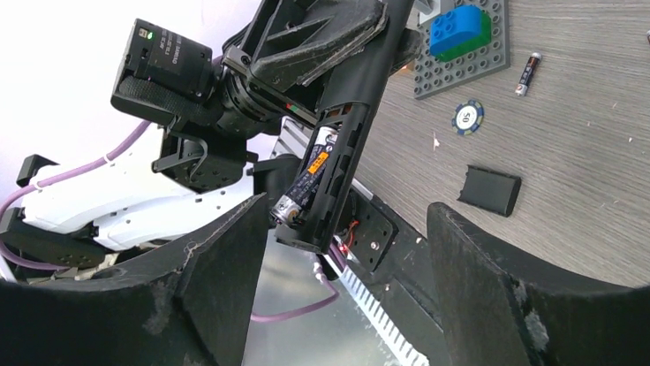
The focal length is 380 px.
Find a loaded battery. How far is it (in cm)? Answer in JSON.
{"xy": [295, 200], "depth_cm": 15.5}
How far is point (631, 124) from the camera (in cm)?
29.5
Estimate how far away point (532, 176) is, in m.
0.350
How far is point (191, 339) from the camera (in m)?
0.081
